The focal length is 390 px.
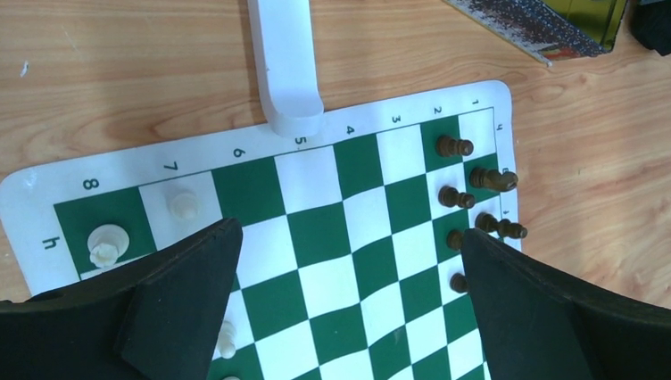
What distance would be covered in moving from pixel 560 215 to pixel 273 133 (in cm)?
29.4

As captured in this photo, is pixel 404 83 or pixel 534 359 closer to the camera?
pixel 534 359

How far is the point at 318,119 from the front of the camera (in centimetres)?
21.2

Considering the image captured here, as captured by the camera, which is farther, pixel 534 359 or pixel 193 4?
pixel 193 4

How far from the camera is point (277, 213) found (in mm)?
238

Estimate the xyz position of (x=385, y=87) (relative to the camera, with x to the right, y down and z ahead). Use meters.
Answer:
(0.034, -0.069, 0.260)

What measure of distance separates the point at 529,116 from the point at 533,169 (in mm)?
48

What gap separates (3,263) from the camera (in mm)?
185

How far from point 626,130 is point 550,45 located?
0.615 ft

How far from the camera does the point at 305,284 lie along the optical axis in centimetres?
25.3

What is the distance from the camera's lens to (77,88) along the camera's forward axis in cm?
18.7

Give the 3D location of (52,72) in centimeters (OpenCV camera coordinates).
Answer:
(-13.2, -5.5, 18.2)

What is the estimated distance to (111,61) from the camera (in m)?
0.191

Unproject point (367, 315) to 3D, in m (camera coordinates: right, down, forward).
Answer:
(0.023, 0.090, 0.277)

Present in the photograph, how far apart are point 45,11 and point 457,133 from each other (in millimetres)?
255

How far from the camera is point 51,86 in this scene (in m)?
0.183

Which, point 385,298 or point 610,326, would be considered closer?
point 610,326

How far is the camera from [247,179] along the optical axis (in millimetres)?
227

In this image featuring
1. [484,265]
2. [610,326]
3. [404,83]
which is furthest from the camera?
[404,83]

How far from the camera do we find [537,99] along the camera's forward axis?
1.071 feet

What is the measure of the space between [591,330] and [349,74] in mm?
210

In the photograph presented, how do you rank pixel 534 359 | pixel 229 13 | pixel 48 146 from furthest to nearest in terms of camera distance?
pixel 229 13, pixel 48 146, pixel 534 359

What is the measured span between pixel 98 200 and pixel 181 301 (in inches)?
4.94
